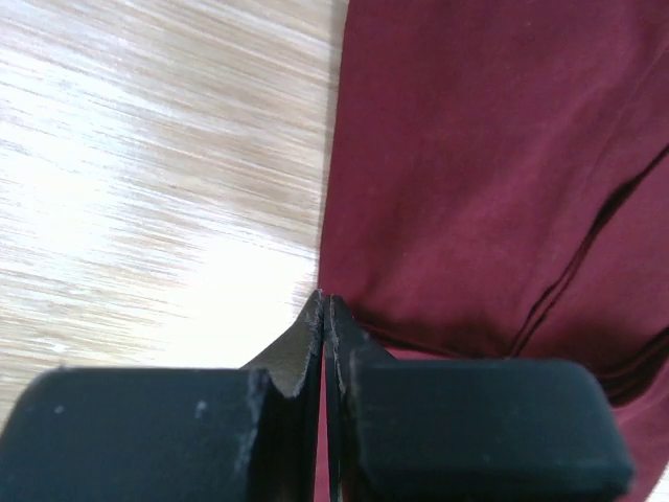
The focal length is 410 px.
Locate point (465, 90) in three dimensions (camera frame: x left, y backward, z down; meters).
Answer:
(-0.043, -0.136, -0.054)

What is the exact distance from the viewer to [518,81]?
0.135 meters

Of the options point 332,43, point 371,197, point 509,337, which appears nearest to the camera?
point 332,43

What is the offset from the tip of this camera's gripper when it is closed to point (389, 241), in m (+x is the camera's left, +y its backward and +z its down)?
(-0.024, -0.009, -0.023)

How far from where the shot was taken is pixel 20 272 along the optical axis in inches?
6.10

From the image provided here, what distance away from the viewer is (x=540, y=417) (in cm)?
3.2

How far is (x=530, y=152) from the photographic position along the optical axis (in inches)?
5.78

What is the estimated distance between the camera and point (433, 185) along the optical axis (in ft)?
0.492

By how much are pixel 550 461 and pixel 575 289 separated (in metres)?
0.166

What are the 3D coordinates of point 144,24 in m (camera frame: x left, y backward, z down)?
(0.056, -0.119, -0.067)

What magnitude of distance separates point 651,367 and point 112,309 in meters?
0.249

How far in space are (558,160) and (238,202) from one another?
4.67 inches

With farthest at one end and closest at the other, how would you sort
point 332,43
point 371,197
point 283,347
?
point 371,197 > point 332,43 > point 283,347

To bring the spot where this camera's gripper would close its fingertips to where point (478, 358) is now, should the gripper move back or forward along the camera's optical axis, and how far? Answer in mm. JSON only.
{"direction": "forward", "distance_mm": 36}

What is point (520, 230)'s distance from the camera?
16.0cm

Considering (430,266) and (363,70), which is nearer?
(363,70)

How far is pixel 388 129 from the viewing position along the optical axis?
0.141 meters

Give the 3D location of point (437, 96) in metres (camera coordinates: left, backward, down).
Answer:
(-0.034, -0.136, -0.052)

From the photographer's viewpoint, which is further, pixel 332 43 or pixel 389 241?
pixel 389 241

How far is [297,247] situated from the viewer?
0.537ft

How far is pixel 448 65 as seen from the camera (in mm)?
132

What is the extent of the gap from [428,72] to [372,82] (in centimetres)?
1.8

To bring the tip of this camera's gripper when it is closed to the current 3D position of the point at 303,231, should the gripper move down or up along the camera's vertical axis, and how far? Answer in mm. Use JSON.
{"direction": "up", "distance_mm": 27}

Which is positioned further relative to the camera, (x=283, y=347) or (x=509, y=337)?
(x=509, y=337)

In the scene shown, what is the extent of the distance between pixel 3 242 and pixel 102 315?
0.144ft

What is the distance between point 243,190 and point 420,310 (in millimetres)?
86

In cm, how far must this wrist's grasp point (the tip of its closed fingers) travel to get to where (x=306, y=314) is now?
2.6
